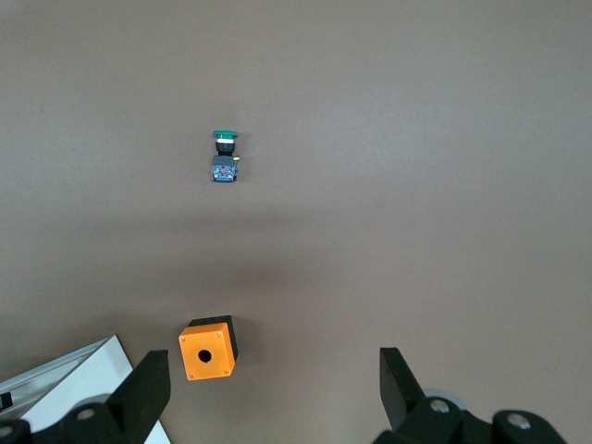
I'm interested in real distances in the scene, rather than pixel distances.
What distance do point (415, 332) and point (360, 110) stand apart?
1.248ft

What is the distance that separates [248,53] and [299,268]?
1.153 ft

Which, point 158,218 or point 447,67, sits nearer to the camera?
point 447,67

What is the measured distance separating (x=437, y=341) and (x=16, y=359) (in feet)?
2.477

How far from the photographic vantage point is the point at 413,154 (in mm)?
564

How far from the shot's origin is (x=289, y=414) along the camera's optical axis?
0.645 metres

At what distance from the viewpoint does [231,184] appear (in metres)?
0.583

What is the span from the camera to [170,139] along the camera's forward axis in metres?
0.576

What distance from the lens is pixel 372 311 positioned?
60.7 cm

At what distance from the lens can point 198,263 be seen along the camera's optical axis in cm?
60.7

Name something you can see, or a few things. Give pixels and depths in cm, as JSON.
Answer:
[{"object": "green-capped button", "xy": [224, 156], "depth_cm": 54.9}, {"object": "orange box", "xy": [208, 349], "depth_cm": 56.4}]

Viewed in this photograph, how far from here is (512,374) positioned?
0.612m

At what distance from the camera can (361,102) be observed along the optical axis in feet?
1.819

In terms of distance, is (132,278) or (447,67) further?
(132,278)

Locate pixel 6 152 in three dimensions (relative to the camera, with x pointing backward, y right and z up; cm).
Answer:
(-58.8, -48.4, 11.8)

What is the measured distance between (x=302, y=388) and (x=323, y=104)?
1.597 feet

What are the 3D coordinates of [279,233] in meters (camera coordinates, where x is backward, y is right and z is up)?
(-0.593, -0.030, -0.017)
